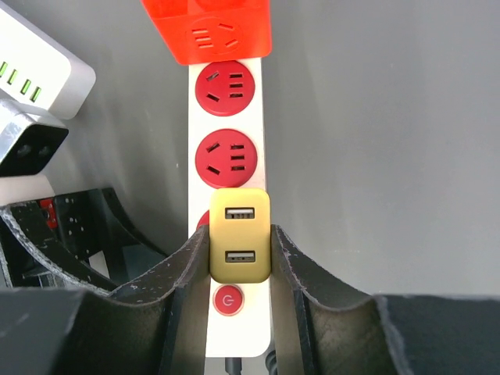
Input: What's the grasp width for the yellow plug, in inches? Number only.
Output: 1.0
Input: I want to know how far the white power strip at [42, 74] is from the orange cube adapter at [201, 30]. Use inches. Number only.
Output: 5.9
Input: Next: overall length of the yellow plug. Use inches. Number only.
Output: 1.5
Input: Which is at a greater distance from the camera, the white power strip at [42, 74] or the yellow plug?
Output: white power strip
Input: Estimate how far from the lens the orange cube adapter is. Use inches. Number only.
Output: 5.8
